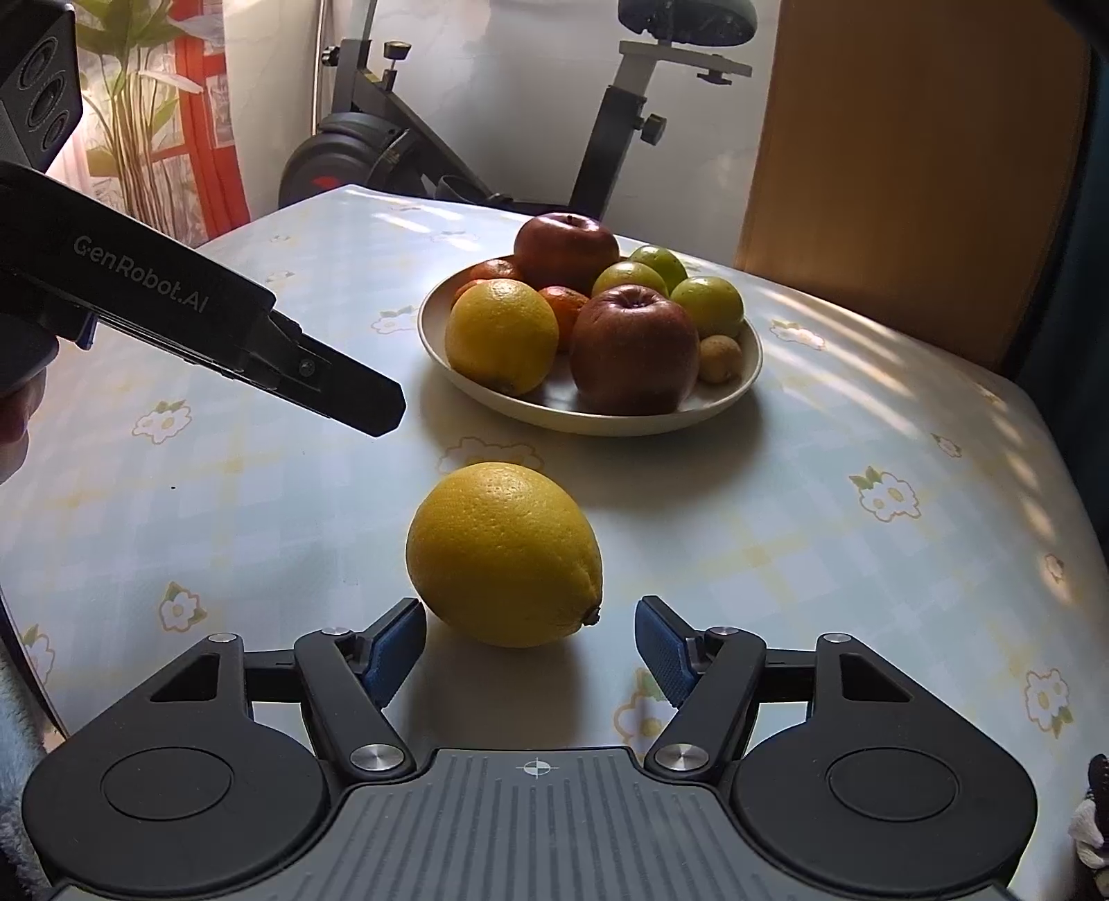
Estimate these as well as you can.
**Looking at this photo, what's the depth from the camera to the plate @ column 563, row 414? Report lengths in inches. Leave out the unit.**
8.6

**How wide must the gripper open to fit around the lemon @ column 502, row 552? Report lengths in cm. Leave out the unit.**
5.0

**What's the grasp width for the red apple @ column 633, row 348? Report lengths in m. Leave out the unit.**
0.060

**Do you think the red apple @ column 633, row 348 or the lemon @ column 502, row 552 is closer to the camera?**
lemon

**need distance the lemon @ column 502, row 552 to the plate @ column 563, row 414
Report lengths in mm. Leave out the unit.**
110

